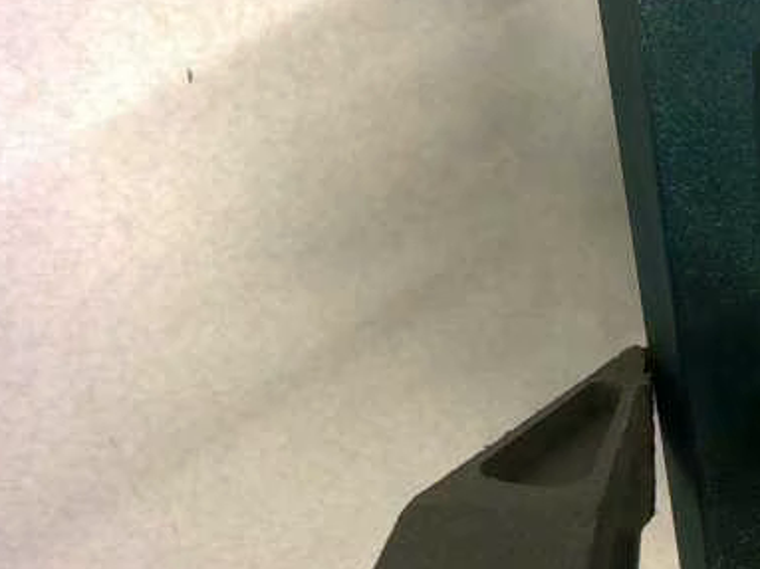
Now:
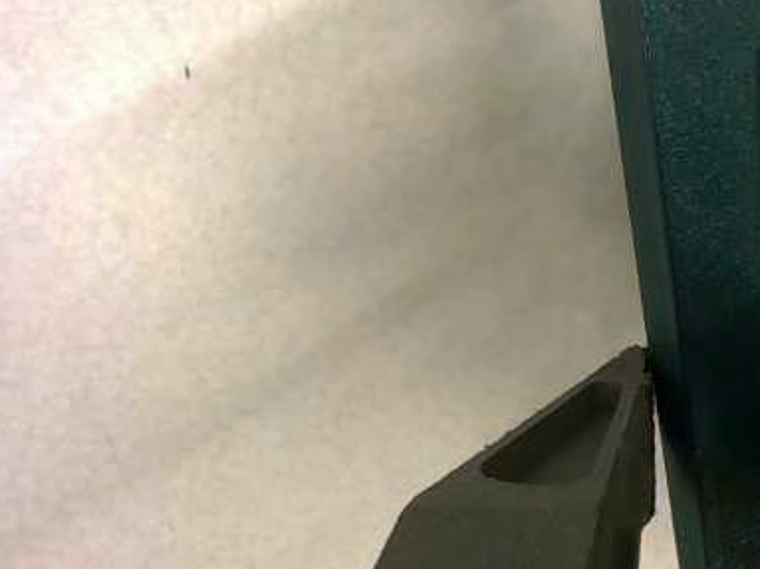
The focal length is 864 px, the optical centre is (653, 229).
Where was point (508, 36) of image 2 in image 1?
[509, 39]
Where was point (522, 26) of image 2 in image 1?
[523, 29]
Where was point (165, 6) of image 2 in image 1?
[168, 10]
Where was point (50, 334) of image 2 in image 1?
[54, 336]
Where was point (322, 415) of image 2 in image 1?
[325, 417]
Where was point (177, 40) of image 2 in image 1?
[180, 44]
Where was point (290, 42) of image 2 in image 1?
[292, 45]
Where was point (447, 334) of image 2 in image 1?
[449, 335]
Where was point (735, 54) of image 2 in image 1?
[732, 54]
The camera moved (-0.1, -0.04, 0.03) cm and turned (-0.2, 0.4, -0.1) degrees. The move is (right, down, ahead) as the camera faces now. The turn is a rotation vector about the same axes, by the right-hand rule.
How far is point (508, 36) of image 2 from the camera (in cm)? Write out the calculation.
In image 1: (509, 39)
Lens distortion: small
Without the rotation = (509, 39) rotated by (0.2, -0.4, 0.1) degrees = (503, 35)
Shift in x = 503 - 508 = -5 px, too small to triangulate
Depth by eye ~ 18.5 cm
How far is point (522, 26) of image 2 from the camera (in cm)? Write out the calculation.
In image 1: (523, 29)
Lens distortion: small
Without the rotation = (523, 29) rotated by (0.2, -0.4, 0.1) degrees = (517, 25)
Shift in x = 517 - 522 = -5 px, too small to triangulate
Depth by eye ~ 18.5 cm
